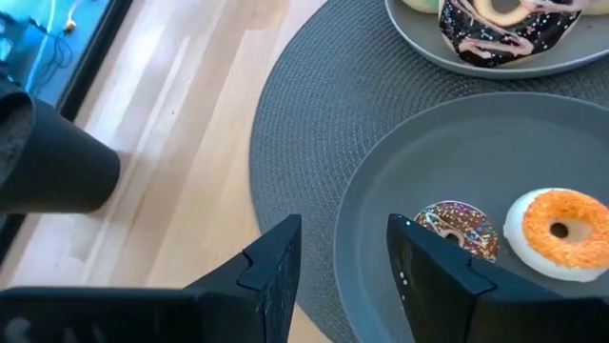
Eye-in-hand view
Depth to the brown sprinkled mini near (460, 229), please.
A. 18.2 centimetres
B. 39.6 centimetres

A

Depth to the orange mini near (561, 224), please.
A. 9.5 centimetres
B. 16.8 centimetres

B

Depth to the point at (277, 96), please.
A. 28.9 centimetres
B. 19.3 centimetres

A

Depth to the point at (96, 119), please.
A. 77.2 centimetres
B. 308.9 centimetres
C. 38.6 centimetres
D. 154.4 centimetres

C

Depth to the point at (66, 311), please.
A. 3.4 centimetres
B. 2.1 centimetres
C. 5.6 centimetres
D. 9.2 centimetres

A

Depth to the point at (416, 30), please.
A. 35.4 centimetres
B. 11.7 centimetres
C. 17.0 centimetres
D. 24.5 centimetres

D

